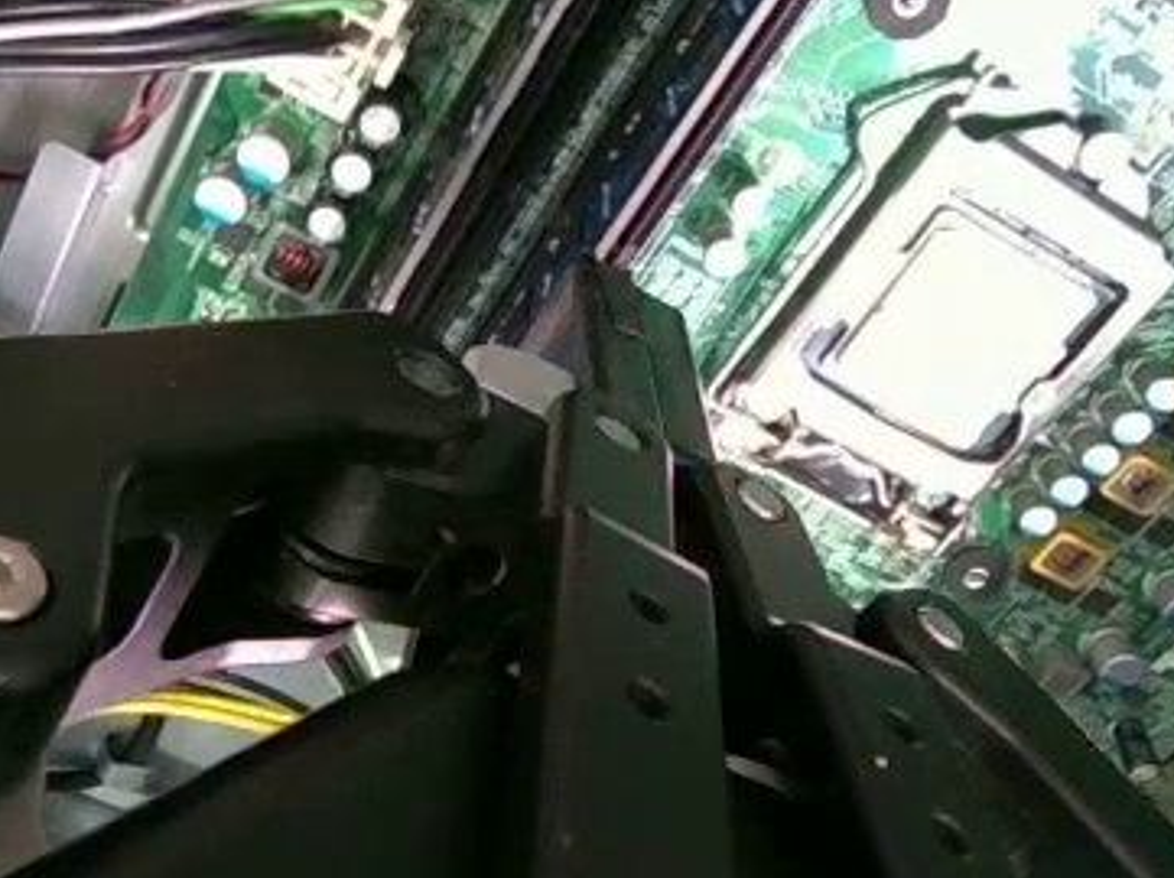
Query: Is the processor socket narrower than 5 centimetres or not? (Y/N)
Result: N
Query: Keeping the camera still, which direction would the processor socket have to move to be centred left-to-right in the image? Answer left or right.
Result: Left
